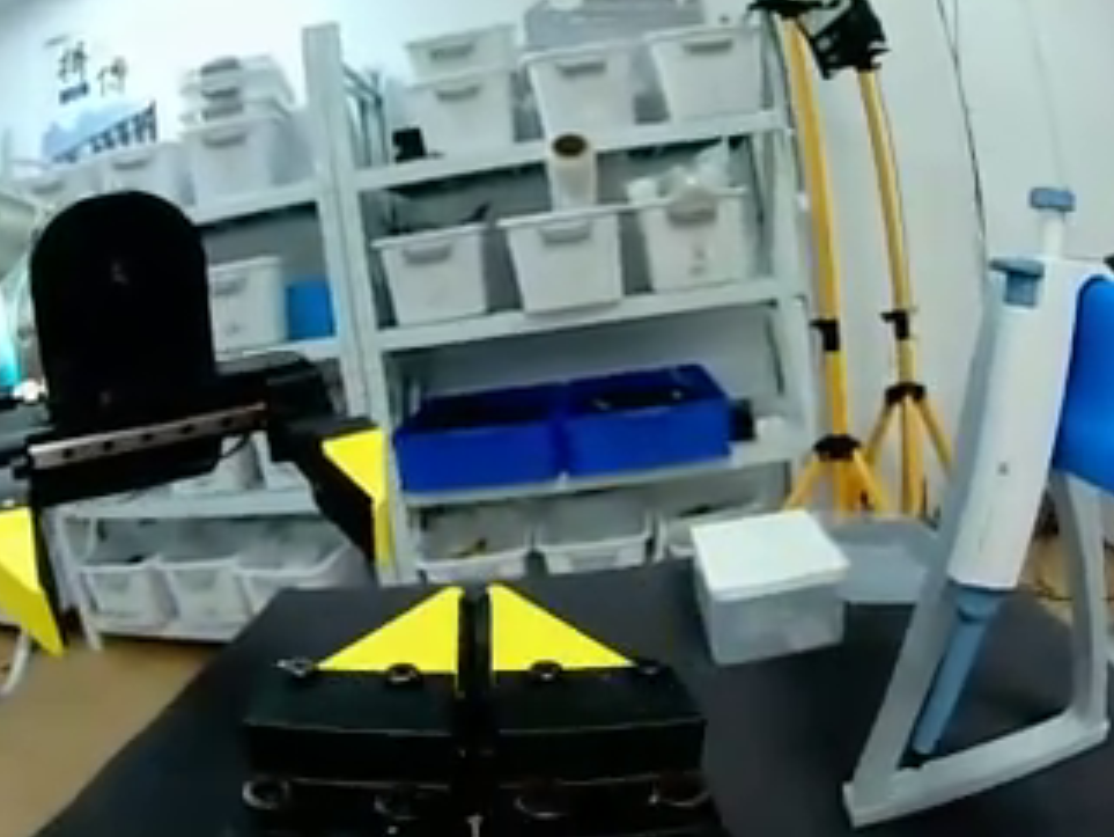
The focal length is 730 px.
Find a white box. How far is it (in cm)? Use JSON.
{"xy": [560, 248], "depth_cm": 171.2}
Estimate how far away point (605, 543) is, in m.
1.88
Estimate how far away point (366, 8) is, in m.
2.34
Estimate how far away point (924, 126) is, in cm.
208.4
